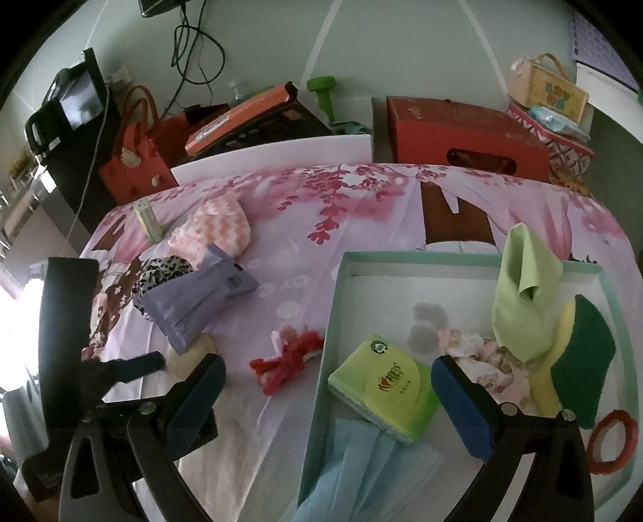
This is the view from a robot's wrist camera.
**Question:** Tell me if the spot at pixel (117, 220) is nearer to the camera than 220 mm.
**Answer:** No

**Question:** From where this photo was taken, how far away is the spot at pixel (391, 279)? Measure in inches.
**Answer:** 8.2

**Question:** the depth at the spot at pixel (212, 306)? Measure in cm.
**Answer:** 19.3

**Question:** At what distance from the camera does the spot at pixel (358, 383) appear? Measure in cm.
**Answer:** 13.8

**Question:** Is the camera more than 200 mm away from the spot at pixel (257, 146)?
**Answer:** Yes

